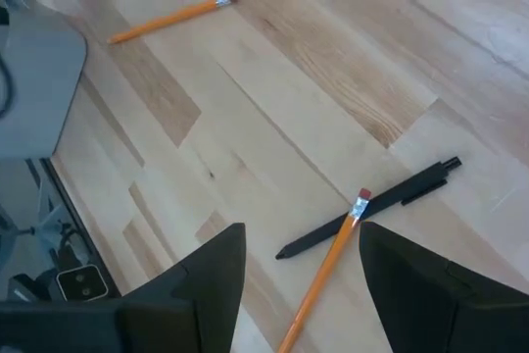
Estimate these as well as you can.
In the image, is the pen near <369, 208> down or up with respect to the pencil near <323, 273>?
up
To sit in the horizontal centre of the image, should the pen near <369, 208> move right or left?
left
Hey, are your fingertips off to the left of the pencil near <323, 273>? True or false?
true
